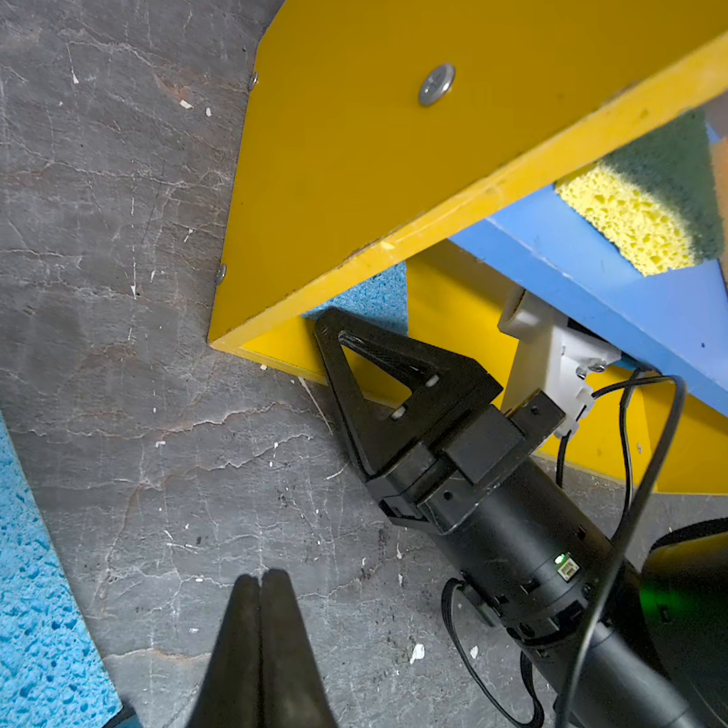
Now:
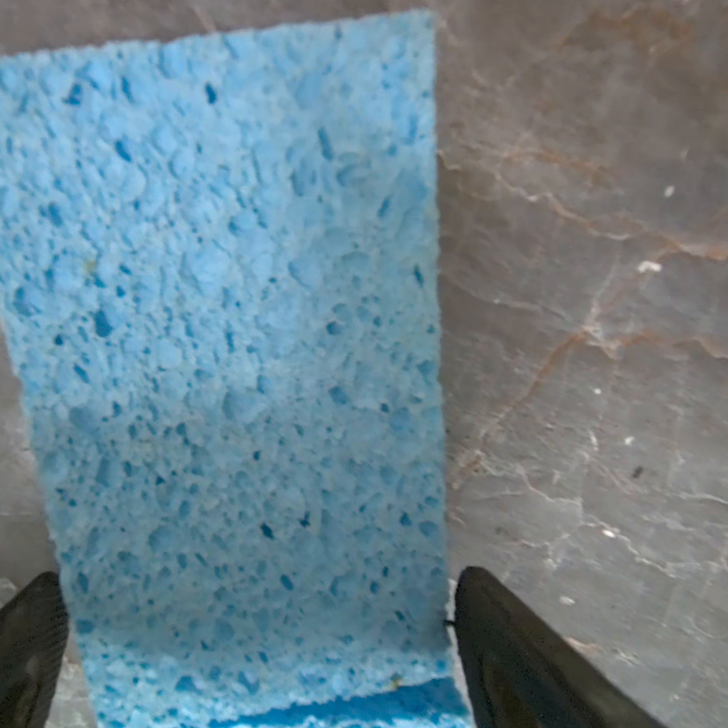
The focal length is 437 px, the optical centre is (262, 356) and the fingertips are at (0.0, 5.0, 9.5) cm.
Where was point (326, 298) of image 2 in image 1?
out of view
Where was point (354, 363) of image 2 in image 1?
out of view
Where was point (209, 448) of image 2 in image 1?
out of view
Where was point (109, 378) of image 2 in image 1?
out of view
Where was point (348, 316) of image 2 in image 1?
out of view
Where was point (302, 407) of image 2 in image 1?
out of view
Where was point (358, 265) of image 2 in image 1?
out of view
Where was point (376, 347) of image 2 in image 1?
[7, 540]
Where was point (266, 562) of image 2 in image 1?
out of view
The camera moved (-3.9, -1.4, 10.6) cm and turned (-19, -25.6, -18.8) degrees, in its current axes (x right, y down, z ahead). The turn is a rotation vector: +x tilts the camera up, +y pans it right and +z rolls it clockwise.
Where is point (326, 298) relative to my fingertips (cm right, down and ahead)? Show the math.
Same point in image 1: out of view, so can't triangulate
Estimated depth: about 7.8 cm
Right of the camera = (x - centre x) * depth / focal length = (326 - 262) * 7.8 / 437 = 1.1 cm
Down from the camera = (y - centre y) * depth / focal length = (298 - 356) * 7.8 / 437 = -1.0 cm
Offset = (right, down, depth) - fingertips = (1.1, -1.0, 7.8) - (0.0, 5.0, 9.5) = (1.1, -6.0, -1.7) cm
Between the fingers? no
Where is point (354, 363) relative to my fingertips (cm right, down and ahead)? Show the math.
Same point in image 1: out of view, so can't triangulate
Estimated depth: about 7.9 cm
Right of the camera = (x - centre x) * depth / focal length = (354 - 262) * 7.9 / 437 = 1.7 cm
Down from the camera = (y - centre y) * depth / focal length = (363 - 356) * 7.9 / 437 = 0.1 cm
Offset = (right, down, depth) - fingertips = (1.7, 0.1, 7.9) - (0.0, 5.0, 9.5) = (1.7, -4.9, -1.6) cm
Between the fingers? no
